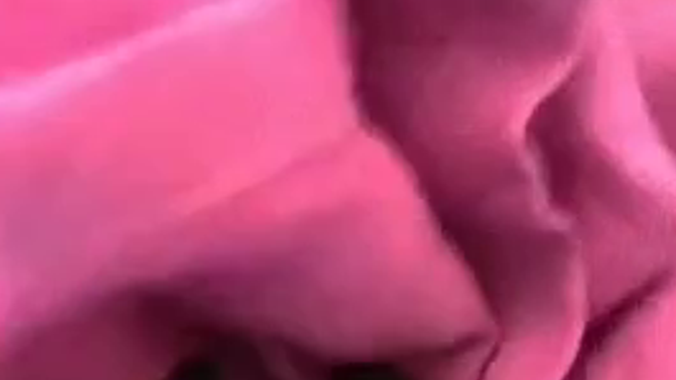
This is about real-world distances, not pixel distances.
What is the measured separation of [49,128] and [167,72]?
0.013 meters

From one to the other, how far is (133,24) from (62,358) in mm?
39

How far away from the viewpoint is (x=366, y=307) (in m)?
0.091

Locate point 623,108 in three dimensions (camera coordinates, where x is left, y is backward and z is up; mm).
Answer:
(-32, -102, 9)

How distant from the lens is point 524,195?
3.76 inches

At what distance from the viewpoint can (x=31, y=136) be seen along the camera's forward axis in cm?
8.2

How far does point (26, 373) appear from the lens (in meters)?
0.089

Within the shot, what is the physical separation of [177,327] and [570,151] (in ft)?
0.164

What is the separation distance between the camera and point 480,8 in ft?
0.312

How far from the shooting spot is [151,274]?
3.36 inches

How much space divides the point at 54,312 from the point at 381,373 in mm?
39

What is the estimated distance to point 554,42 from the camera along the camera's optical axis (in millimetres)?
94

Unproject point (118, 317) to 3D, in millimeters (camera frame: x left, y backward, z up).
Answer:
(25, -91, -14)

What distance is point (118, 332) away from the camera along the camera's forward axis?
91 mm

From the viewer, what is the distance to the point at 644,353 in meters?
0.098

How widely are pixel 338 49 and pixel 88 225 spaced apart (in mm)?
33

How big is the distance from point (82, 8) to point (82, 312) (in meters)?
0.034

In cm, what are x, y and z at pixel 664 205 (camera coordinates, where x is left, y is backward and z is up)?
(-3.7, -10.1, -0.2)
